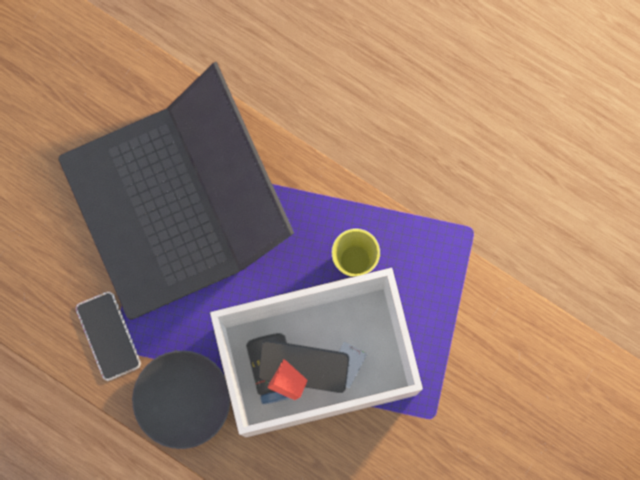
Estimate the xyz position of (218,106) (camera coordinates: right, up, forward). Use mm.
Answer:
(-170, 224, 2935)

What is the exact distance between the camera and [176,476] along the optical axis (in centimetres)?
368.3

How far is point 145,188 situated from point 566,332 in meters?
0.771

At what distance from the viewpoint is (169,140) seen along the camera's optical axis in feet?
10.045

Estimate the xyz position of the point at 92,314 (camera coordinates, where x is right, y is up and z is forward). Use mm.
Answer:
(-393, -129, 3027)

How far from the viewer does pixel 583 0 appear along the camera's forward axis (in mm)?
3814

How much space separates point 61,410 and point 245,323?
82.3 cm

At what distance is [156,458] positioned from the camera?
12.102 ft

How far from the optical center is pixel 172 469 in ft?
12.091

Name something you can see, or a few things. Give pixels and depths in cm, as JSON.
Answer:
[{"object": "box", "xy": [288, 381], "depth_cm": 291.4}, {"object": "bowl", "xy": [181, 399], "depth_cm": 301.1}]

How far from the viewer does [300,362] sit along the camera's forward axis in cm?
291.7

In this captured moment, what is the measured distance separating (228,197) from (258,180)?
4.24 inches

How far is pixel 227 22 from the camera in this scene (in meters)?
3.813

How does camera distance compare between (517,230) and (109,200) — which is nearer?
(109,200)

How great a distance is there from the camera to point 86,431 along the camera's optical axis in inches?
145.56

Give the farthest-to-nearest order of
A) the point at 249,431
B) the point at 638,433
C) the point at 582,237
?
the point at 582,237
the point at 638,433
the point at 249,431

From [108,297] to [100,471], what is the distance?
76.7 cm

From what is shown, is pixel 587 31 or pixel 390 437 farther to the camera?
pixel 587 31
